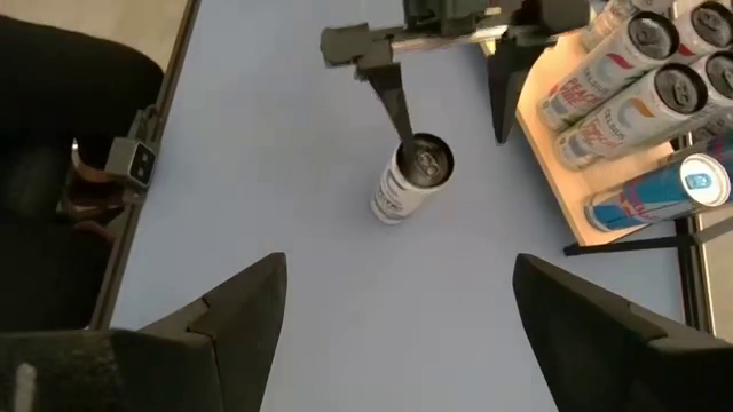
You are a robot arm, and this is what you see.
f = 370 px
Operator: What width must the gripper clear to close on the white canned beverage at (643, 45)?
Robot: 5.0cm
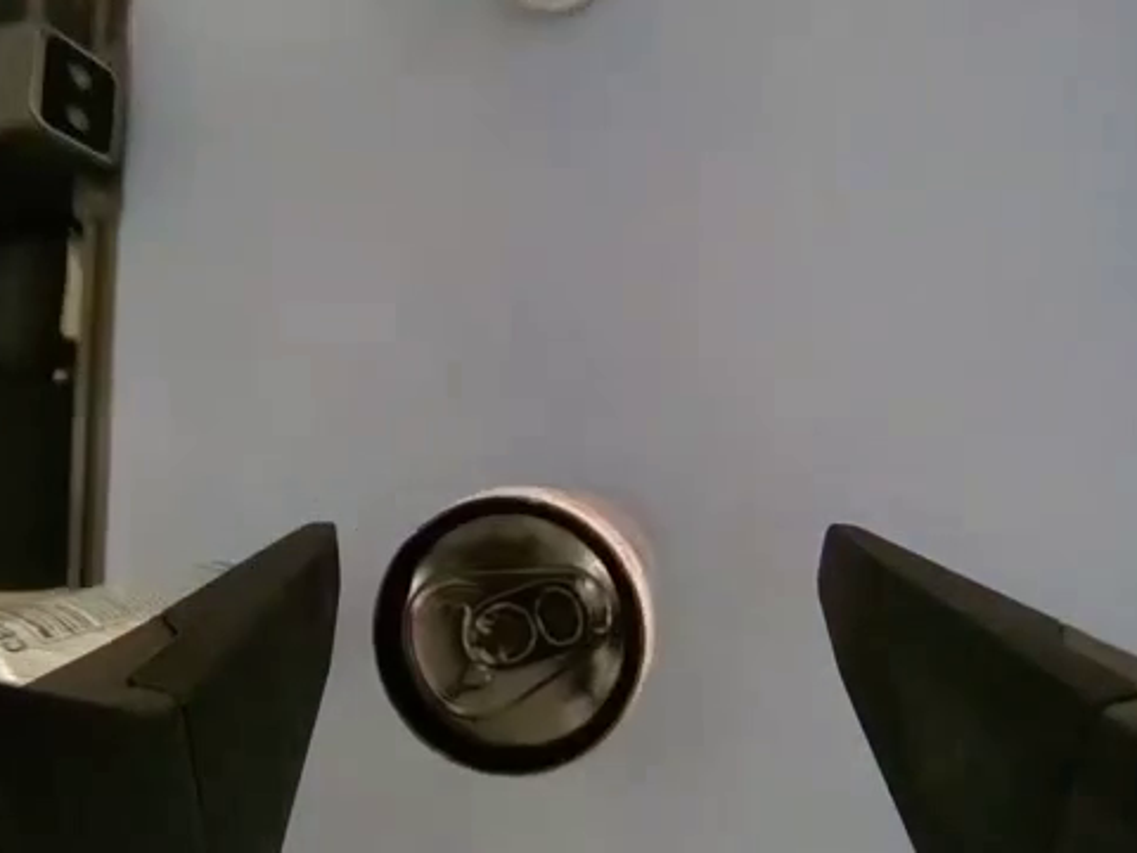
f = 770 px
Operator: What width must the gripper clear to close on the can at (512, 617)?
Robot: 5.6cm
